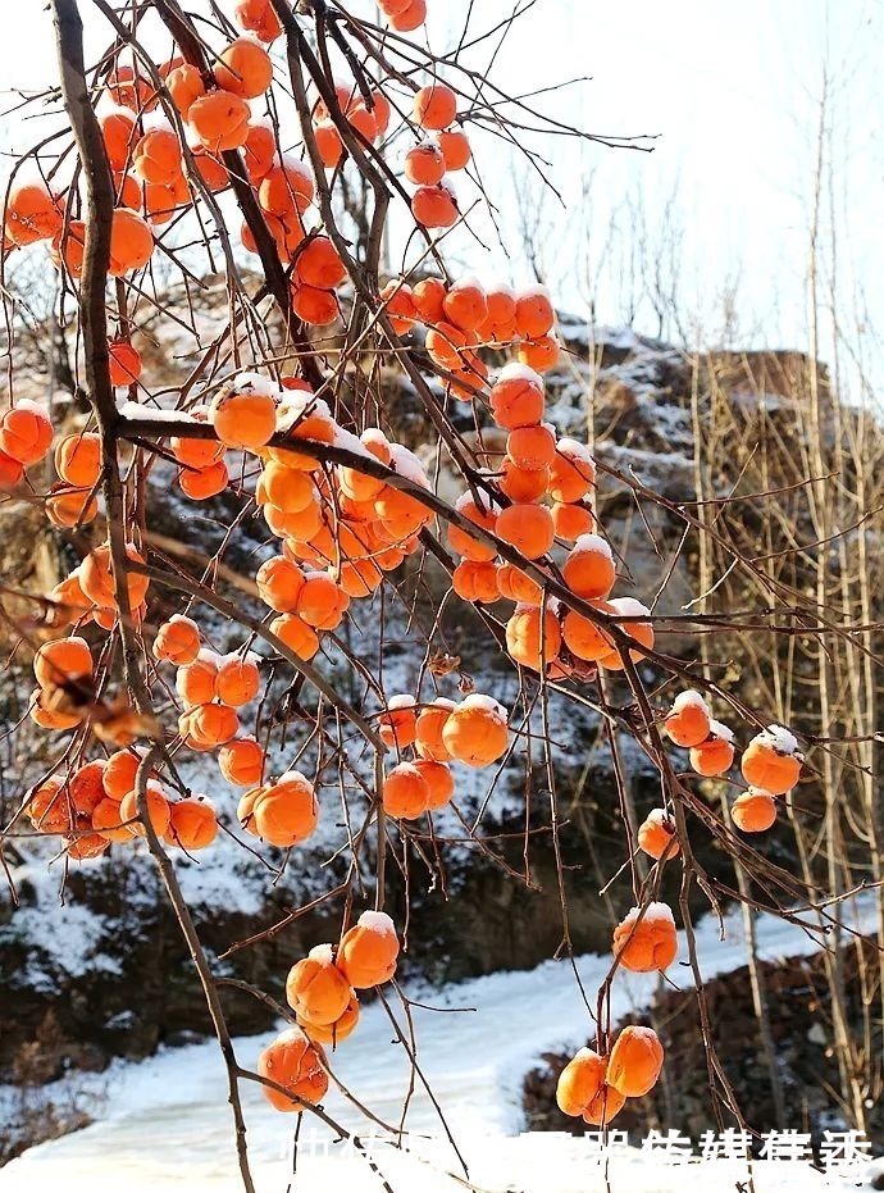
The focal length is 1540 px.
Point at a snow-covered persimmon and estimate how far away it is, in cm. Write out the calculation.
Position in the image: (292, 1071)
Opposite edges: (287, 1029), (299, 1110)
Size in pixels = sqrt((299 - 287)**2 + (1110 - 1029)**2) = 82 px
Actual size ~ 6.2 cm
Depth = focal length * actual size / size in pixels = 1540 * 6.2 / 82 = 116.4 cm
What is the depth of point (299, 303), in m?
1.363
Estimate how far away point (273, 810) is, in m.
1.230
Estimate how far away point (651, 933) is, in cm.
127.6
